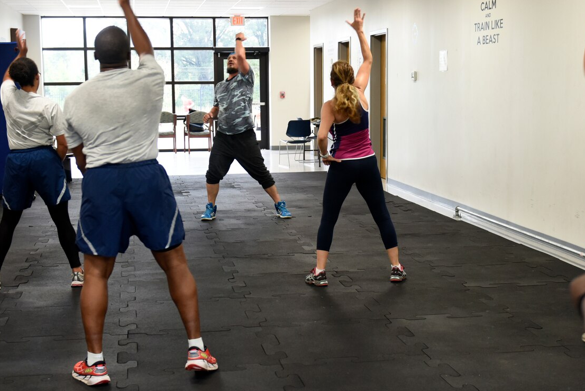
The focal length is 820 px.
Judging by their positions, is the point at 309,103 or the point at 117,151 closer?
the point at 117,151

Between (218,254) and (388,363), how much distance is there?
2.79 metres

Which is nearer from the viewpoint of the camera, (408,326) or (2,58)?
(408,326)

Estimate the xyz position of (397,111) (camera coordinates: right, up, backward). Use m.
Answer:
(1.43, 1.14, -11.12)

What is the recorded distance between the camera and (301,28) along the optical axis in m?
17.1

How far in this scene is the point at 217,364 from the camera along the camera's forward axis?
150 inches

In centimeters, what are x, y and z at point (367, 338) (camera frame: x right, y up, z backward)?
(39, -74, -423)

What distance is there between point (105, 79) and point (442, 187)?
6556 millimetres

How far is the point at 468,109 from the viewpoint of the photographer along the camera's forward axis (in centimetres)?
859

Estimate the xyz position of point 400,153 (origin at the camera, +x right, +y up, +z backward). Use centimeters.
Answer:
(145, 56, -1098)

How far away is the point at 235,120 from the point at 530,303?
383 cm

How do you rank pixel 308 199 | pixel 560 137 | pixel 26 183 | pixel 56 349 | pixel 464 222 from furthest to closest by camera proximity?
pixel 308 199 → pixel 464 222 → pixel 560 137 → pixel 26 183 → pixel 56 349

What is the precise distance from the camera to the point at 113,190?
3360 mm

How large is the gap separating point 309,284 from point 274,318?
2.56 ft

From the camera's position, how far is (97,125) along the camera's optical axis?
335 cm

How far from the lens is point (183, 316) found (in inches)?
145

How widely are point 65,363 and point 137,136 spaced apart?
1236mm

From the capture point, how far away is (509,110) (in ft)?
24.8

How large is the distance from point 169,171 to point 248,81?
5.42 m

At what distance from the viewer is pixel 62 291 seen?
5286mm

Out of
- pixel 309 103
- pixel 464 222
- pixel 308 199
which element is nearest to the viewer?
pixel 464 222

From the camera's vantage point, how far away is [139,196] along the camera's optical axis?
338cm

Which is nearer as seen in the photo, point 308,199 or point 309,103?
point 308,199
